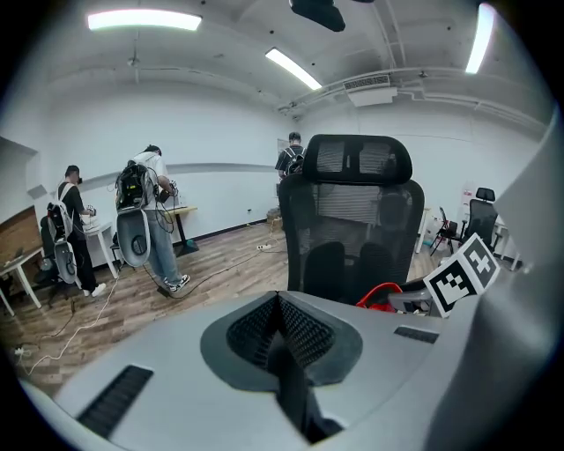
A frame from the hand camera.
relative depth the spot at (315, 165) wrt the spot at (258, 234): -2.4 metres.
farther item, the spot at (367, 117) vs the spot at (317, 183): The spot at (367, 117).
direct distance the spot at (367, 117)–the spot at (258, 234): 3.8 metres.
